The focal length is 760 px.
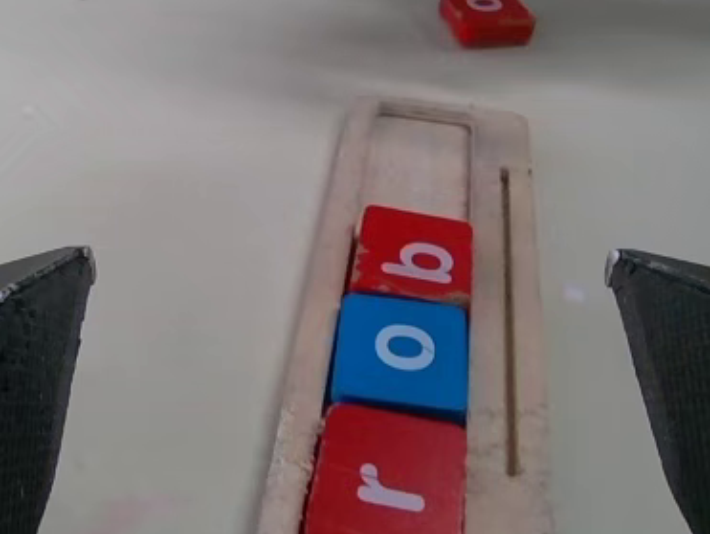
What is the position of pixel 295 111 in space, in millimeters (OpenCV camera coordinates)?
(-21, -53, 254)

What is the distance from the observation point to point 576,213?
0.236m

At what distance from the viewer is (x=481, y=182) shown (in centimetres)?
23.6

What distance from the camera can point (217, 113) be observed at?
9.81 inches

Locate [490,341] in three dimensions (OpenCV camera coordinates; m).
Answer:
(0.033, 0.019, 0.194)

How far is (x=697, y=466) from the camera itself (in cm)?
8.7

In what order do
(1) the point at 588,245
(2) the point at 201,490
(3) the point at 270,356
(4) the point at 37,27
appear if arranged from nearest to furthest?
(2) the point at 201,490 < (3) the point at 270,356 < (1) the point at 588,245 < (4) the point at 37,27

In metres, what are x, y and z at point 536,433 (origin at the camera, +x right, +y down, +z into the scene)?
(0.041, 0.038, 0.178)

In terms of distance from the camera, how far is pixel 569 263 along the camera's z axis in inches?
8.70

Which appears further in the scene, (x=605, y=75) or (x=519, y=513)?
(x=605, y=75)

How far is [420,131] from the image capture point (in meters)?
0.253

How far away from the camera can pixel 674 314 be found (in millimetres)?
93

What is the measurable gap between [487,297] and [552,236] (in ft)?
0.124

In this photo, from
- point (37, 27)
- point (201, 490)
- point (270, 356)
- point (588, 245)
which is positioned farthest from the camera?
point (37, 27)

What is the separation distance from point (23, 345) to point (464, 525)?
0.361 feet

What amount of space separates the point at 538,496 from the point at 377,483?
0.116 feet

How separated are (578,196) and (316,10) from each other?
0.446ft

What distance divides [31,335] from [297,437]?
3.89 inches

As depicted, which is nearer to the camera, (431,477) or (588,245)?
(431,477)

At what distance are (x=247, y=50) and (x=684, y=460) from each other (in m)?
0.228

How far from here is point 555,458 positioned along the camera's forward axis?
6.95 inches

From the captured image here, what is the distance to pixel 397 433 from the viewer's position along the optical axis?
168 mm

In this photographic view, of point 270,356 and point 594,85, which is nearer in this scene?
point 270,356
